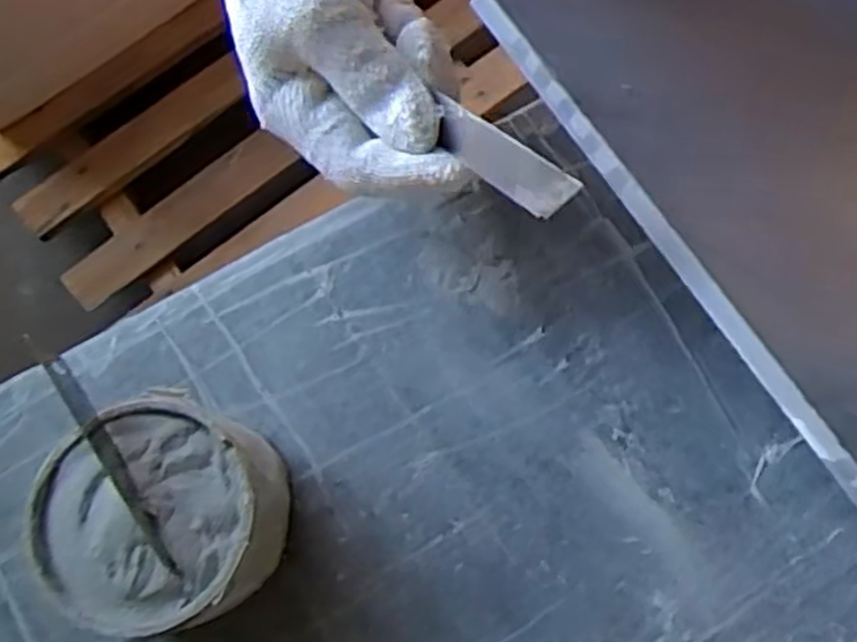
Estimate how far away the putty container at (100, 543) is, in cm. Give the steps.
Edges: (25, 515), (290, 515)
Real span ≈ 10.3 cm
Apparent span = 290 - 25 = 265 px
Focal length ≈ 810 px
Depth = focal length * real span / apparent span = 810 * 10.3 / 265 = 31.5 cm
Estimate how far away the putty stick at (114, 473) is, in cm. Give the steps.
Edges: (43, 350), (182, 579)
Real span ≈ 9.9 cm
Apparent span = sqrt((182 - 43)^2 + (579 - 350)^2) = 268 px
Depth = focal length * real span / apparent span = 810 * 9.9 / 268 = 29.9 cm
